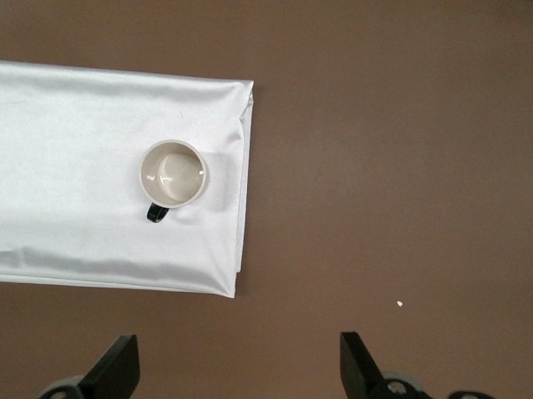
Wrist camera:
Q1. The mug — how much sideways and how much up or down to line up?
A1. 5.1 inches to the left and 3.0 inches up

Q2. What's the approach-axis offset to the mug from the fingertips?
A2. 15.9 inches

